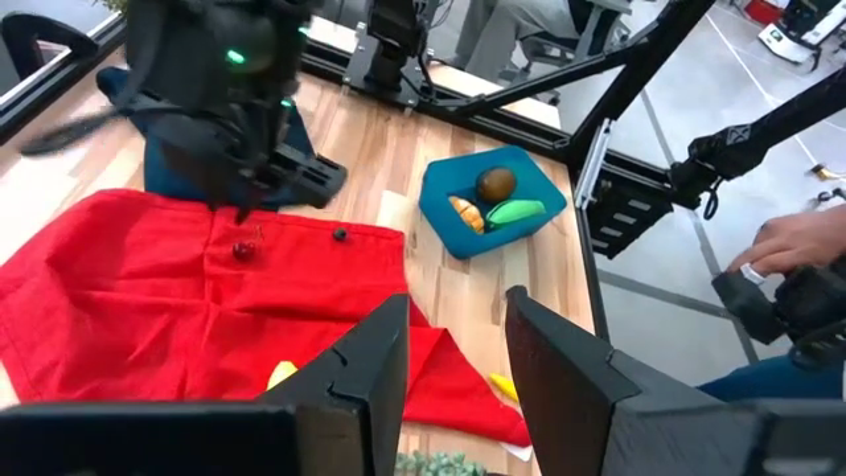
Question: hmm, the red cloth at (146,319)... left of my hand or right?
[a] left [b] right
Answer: a

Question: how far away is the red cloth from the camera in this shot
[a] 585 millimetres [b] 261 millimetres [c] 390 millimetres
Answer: c

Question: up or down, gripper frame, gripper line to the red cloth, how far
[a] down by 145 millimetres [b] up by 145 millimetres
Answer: a

